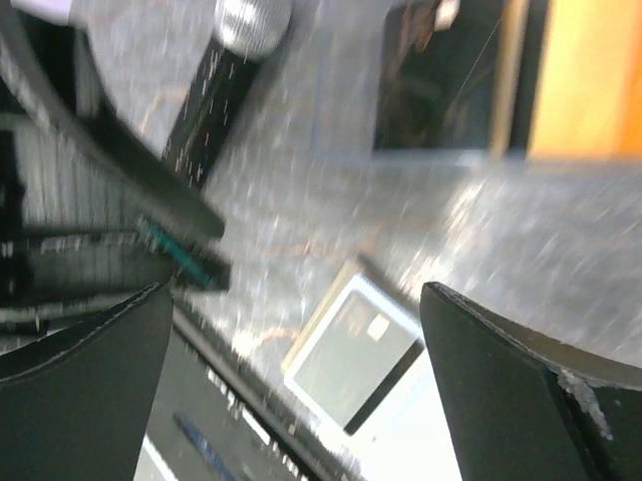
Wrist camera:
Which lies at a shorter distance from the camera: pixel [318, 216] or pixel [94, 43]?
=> Pixel [318, 216]
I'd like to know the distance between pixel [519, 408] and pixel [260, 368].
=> Approx. 0.266 m
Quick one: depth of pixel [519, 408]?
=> Approx. 0.085 m
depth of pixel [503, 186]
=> Approx. 0.231 m
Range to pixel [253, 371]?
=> Approx. 0.334 m
